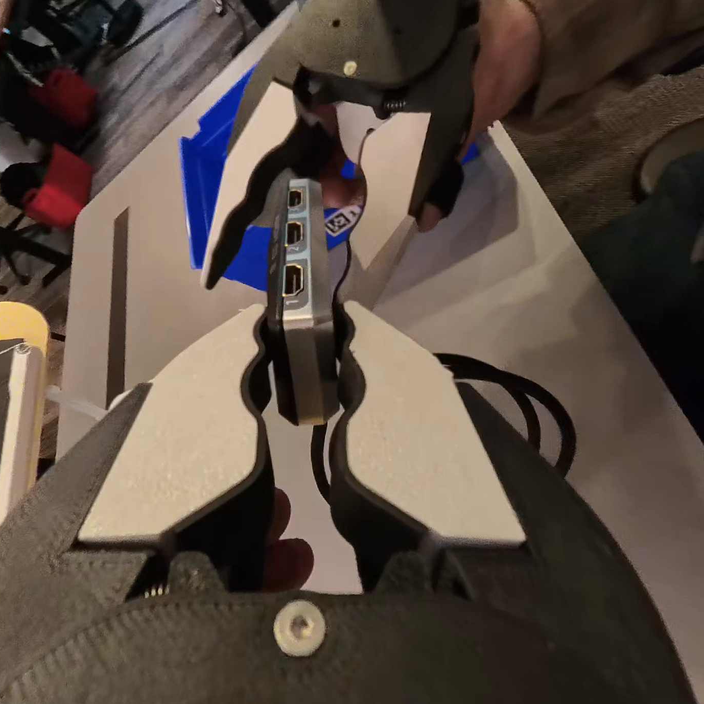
[INFO] the HDMI switch at (299, 271) depth estimate: 11.7 cm
[INFO] front-most of the spot at (147, 386), the table at (545, 414): the spot at (147, 386)
[INFO] the spot at (231, 276) camera depth: 43.0 cm
[INFO] distance from camera to the spot at (488, 490): 7.3 cm
[INFO] measured depth of the spot at (557, 168): 109.4 cm
